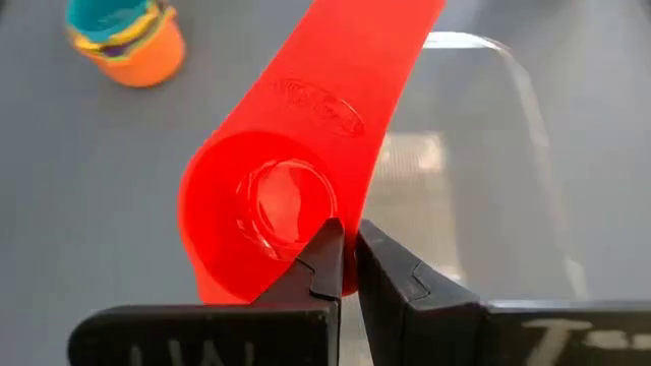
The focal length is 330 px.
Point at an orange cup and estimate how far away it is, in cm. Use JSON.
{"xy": [150, 62], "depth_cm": 30.6}
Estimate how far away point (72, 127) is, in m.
0.318
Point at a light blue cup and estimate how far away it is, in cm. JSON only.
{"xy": [98, 18], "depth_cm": 28.5}
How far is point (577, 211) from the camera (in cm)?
27.5
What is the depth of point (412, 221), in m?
0.275
